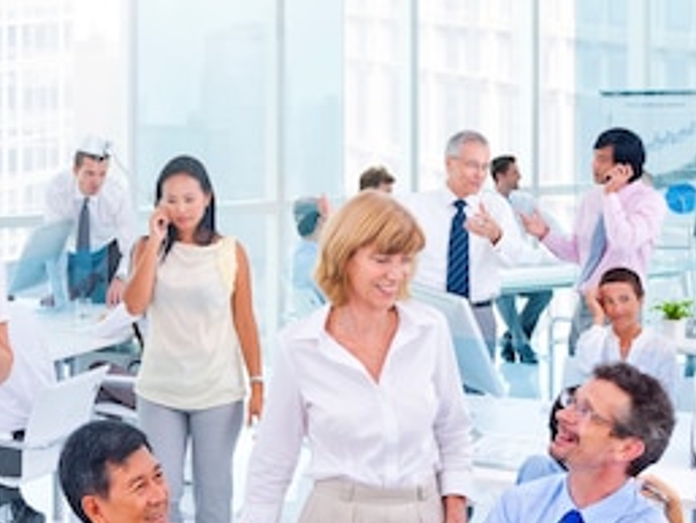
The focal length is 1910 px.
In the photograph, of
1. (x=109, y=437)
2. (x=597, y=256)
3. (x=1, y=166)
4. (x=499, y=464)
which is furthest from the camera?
(x=1, y=166)

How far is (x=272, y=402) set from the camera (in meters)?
4.16

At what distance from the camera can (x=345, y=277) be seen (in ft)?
13.2

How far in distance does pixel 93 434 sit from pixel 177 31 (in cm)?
670

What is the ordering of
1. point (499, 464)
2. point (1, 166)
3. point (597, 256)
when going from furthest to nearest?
point (1, 166)
point (597, 256)
point (499, 464)

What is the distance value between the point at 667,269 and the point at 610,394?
22.1 feet

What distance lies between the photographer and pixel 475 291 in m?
7.94

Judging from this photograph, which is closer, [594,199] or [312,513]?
[312,513]

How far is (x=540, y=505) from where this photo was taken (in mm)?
3872

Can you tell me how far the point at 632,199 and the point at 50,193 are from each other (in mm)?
2569

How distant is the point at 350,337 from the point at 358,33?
744 cm

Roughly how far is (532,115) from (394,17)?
3.76 feet

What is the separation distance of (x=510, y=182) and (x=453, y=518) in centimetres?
547

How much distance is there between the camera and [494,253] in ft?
26.1

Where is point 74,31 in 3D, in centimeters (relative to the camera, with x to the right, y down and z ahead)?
(-150, -126, 1038)

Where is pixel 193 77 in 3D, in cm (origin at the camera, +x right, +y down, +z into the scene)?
(-84, -100, 1030)

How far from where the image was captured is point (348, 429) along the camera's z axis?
4.03 m

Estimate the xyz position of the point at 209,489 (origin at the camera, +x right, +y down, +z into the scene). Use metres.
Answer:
(-0.44, 0.73, 6.06)

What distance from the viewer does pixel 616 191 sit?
7759 millimetres

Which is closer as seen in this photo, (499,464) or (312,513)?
(312,513)

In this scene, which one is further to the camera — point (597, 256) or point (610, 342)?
point (597, 256)

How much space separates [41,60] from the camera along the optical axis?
34.6ft

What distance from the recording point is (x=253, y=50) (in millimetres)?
10504
